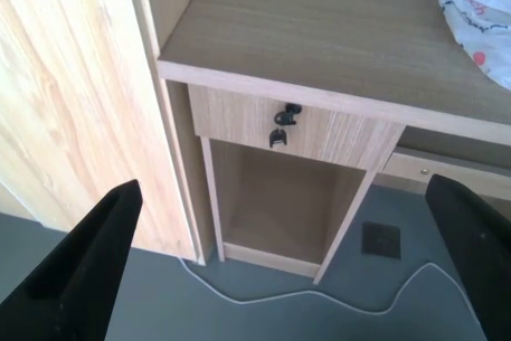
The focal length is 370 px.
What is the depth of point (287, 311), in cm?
101.1
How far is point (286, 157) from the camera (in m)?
1.097
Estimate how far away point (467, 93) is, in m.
0.438
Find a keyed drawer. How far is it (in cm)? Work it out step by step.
Location: (331, 136)
Endpoints: (193, 108), (391, 148)
Size in the image = sqrt((391 - 193)^2 + (148 - 108)^2) = 202 px
True size ≈ 28.3 cm
Distance = focal length * true size / size in the image = 370 * 28.3 / 202 = 51.8 cm
